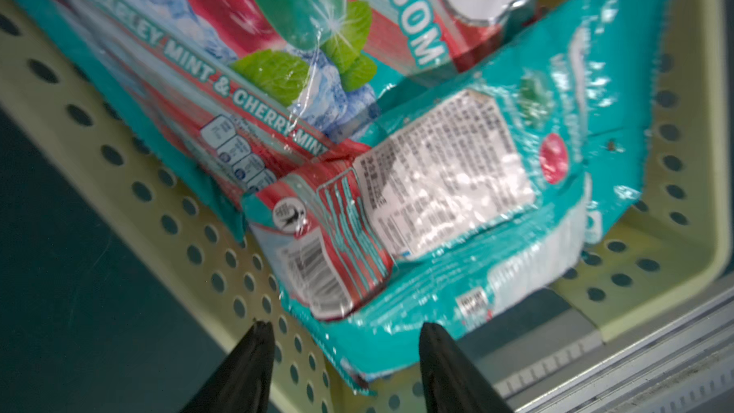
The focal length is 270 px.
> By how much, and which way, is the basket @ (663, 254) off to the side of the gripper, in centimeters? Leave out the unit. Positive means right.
15.7
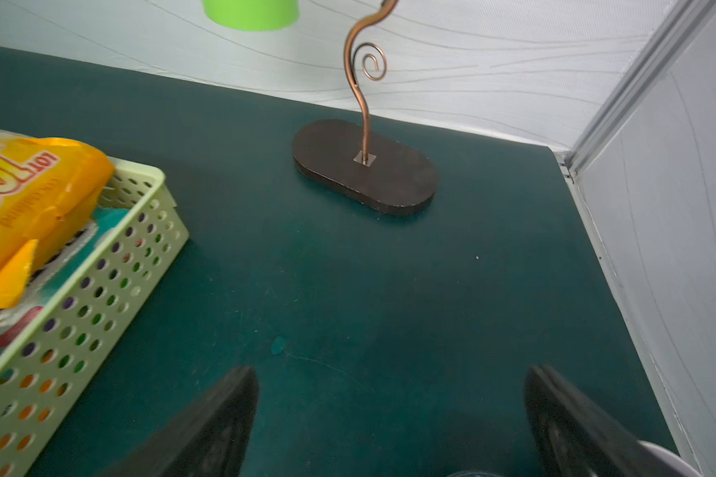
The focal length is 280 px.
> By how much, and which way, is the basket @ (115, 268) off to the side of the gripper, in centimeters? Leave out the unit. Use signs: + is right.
-22.6
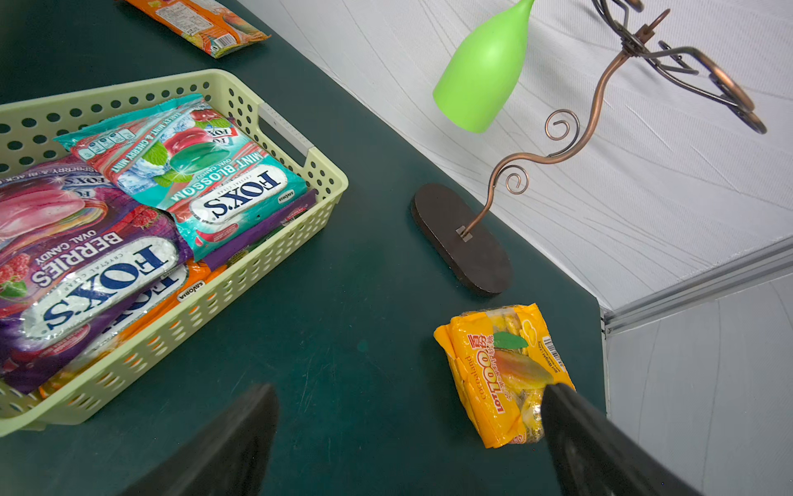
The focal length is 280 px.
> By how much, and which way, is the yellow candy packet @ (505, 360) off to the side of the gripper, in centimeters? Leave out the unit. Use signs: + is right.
12.3
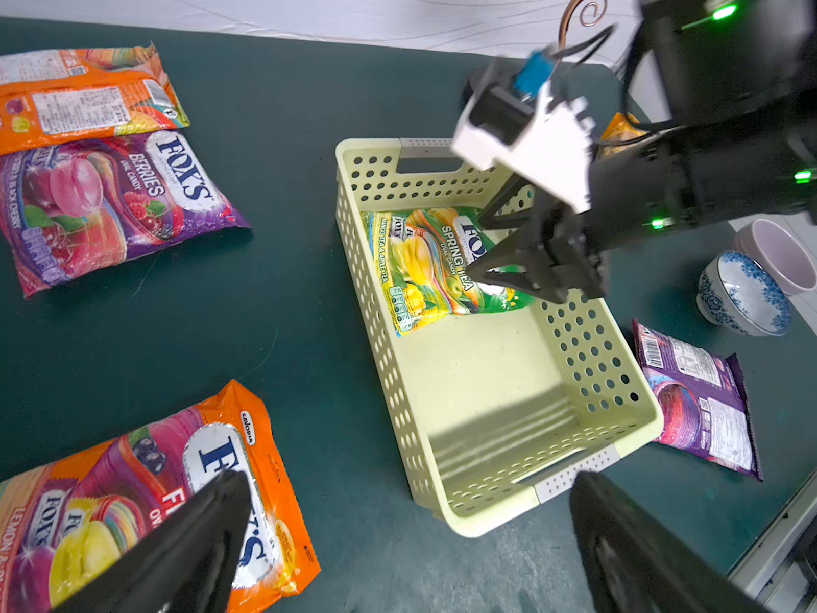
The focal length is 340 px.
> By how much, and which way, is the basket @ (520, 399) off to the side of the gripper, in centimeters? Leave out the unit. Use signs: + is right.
10.6
